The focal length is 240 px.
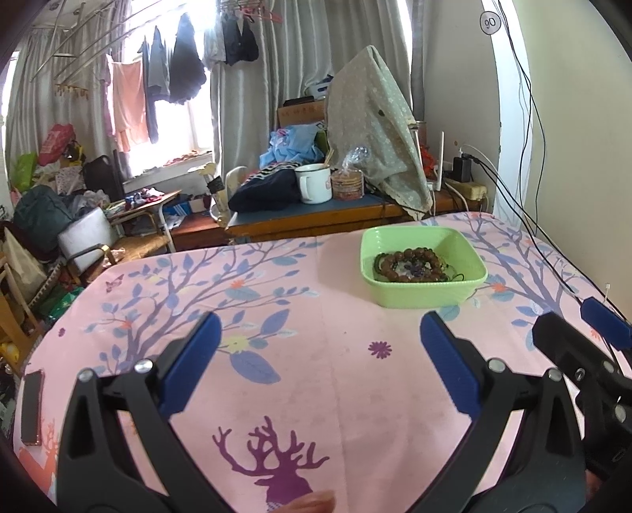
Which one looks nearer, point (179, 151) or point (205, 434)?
point (205, 434)

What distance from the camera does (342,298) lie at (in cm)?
33.7

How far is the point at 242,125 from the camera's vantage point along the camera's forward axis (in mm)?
1446

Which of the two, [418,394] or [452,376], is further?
[418,394]

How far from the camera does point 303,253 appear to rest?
46.9 cm

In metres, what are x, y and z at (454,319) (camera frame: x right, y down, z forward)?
(0.172, 0.090, 0.268)

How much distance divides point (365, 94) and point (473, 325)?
53.6 centimetres

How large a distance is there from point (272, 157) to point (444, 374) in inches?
46.71

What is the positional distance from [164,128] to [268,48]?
1046 mm

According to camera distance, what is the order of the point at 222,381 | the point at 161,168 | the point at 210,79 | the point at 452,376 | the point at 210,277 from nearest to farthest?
the point at 452,376
the point at 222,381
the point at 210,277
the point at 210,79
the point at 161,168

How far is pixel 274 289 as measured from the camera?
373mm

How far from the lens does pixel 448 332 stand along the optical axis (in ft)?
0.280

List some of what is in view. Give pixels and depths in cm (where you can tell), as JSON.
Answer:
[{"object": "dark phone", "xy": [32, 407]}, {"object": "brown bead bracelet", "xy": [406, 263]}, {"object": "pink patterned tablecloth", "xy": [296, 375], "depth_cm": 23.3}, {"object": "white mug", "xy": [314, 190], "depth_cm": 56.3}, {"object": "light green square tray", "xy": [424, 297], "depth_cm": 27.8}]

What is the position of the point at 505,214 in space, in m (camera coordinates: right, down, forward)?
(0.520, -0.098, 0.529)

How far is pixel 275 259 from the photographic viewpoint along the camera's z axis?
18.11 inches

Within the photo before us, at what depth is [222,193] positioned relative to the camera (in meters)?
1.252

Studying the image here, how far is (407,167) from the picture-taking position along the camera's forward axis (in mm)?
504

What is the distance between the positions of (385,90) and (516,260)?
1.457 feet
